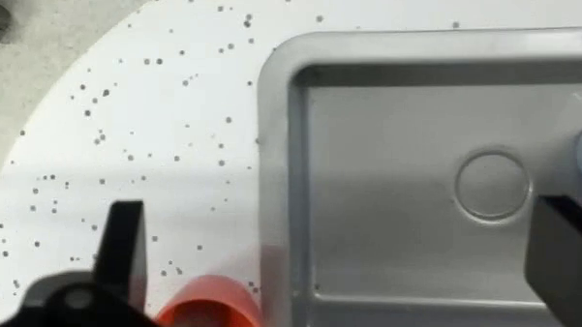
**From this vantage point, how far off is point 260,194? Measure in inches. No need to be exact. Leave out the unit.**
14

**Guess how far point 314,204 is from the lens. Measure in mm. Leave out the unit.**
424

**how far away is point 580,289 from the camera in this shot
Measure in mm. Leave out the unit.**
140

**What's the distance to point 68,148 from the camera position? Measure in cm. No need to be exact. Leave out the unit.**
36

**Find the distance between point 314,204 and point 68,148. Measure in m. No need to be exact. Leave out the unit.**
0.15

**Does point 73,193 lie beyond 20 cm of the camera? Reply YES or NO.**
YES

